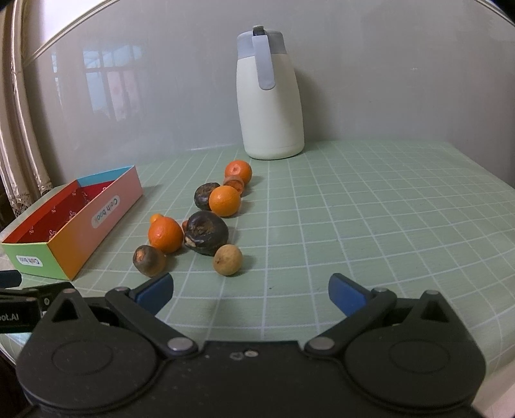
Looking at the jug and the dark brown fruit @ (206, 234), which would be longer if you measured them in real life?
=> jug
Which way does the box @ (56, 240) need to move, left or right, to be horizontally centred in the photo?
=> right
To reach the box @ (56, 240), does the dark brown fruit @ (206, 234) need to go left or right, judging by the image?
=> left
